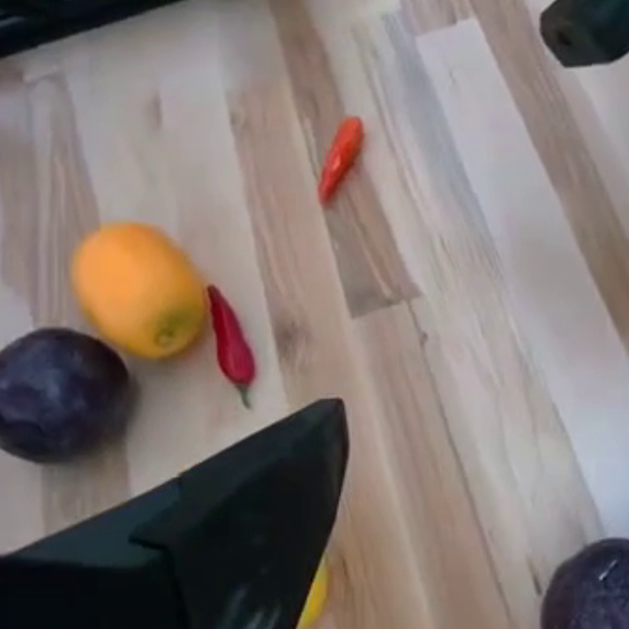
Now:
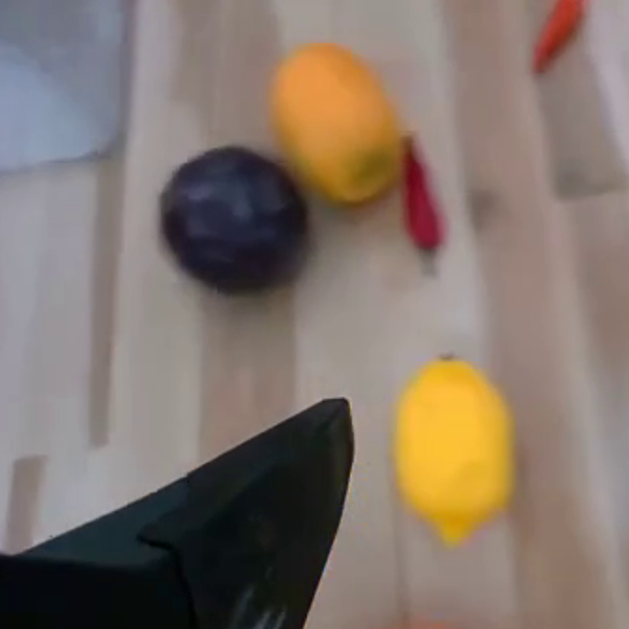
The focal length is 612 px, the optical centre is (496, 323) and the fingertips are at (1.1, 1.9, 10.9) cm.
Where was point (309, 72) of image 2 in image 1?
[101, 253]
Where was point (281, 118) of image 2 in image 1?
[83, 297]
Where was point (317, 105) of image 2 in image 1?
[111, 281]
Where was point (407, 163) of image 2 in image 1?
[213, 312]
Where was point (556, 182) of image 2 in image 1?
[349, 301]
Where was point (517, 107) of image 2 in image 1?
[314, 239]
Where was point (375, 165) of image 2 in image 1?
[177, 321]
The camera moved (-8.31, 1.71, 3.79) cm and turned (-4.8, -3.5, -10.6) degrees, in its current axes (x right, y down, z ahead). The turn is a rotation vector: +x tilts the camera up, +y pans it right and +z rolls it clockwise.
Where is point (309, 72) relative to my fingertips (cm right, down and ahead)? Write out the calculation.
Same point in image 1: (101, 253)
Lens distortion: small
With the camera's turn undone = (101, 253) rotated by (4.8, 3.5, 10.6) degrees = (169, 137)
Disparity in x = 169 − 309 = -140 px
Pixels from centre = 169 − 496 = -327 px
Depth = (focal length × move right − pixels from centre × move ahead) ÷ disparity = (612 × (-8.31) − (-327) × 3.79) ÷ (-140) = (-5085.72 − (-1239.33)) ÷ (-140) = -3846.39 ÷ (-140) = 27.5 cm
Right of the camera ≈ -8.5 cm
Down from the camera ≈ -11.4 cm
Offset = (right, down, depth) − fingertips = (-8.5, -11.4, 27.5) − (1.1, 1.9, 10.9) = (-9.6, -13.3, 16.6) cm
Would closing now pinch that exact spot? no
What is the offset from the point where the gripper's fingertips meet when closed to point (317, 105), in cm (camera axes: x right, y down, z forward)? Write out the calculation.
Same point in image 1: (111, 281)
Lens distortion: small
With the camera's turn undone = (111, 281) rotated by (4.8, 3.5, 10.6) degrees = (175, 166)
Disparity in x = 175 − 317 = -142 px
Pixels from centre = 175 − 496 = -321 px
Depth = (focal length × move right − pixels from centre × move ahead) ÷ disparity = (612 × (-8.31) − (-321) × 3.79) ÷ (-142) = (-5085.72 − (-1216.59)) ÷ (-142) = -3869.13 ÷ (-142) = 27.2 cm
Right of the camera = (x − centre x) × depth ÷ focal length = (317 − 496) × 27.2 ÷ 612 = -8.0 cm
Down from the camera = (y − centre y) × depth ÷ focal length = (105 − 323) × 27.2 ÷ 612 = -9.7 cm
Offset = (right, down, depth) − fingertips = (-8.0, -9.7, 27.2) − (1.1, 1.9, 10.9) = (-9.1, -11.6, 16.3) cm
Would closing now pinch that exact spot? no
